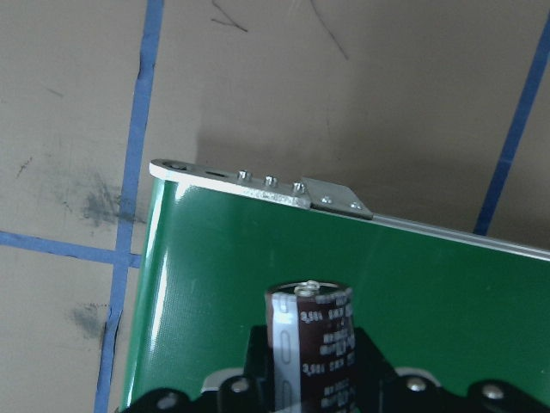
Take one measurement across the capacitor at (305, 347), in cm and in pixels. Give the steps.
True size ~ 2.7 cm
Endpoints: (270, 349), (354, 345)
Size in pixels = sqrt((354 - 270)**2 + (349 - 345)**2) = 84 px
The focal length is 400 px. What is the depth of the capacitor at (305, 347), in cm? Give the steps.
Depth = focal length * true size / size in pixels = 400 * 2.7 / 84 = 12.9 cm
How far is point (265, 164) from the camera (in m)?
0.265
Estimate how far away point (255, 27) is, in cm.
24.4
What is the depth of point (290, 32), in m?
0.245
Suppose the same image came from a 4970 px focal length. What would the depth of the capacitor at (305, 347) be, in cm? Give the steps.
Depth = focal length * true size / size in pixels = 4970 * 2.7 / 84 = 159.8 cm
